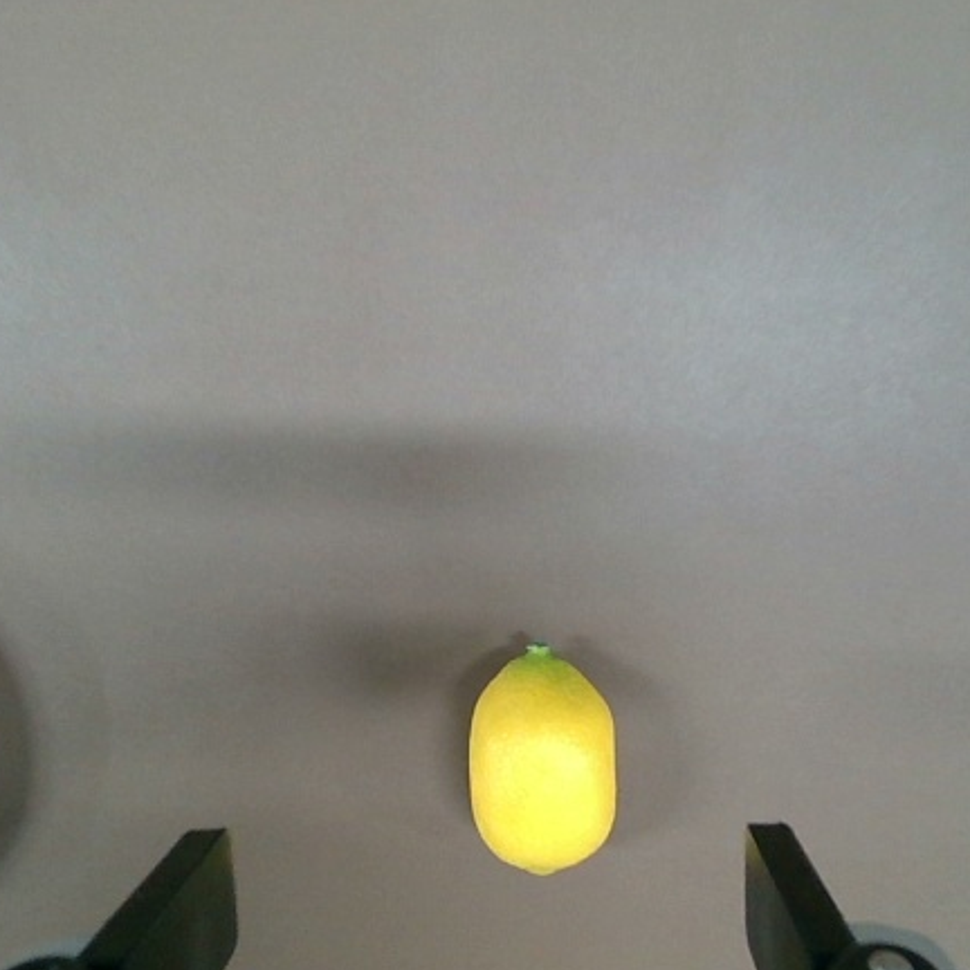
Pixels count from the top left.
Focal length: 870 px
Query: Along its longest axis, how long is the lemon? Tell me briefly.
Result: Best guess, 88 mm.
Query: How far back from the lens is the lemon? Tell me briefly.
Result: Maybe 324 mm.
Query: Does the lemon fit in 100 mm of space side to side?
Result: yep
